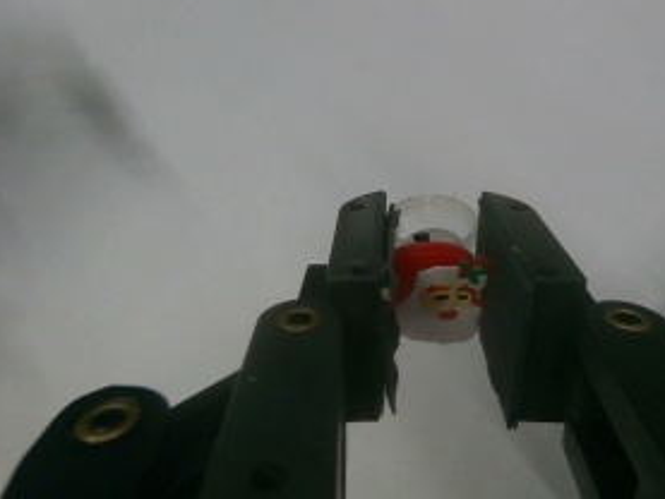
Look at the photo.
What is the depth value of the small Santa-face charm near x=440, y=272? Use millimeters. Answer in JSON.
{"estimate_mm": 83}
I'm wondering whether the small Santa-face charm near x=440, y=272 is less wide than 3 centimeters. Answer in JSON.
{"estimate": true}
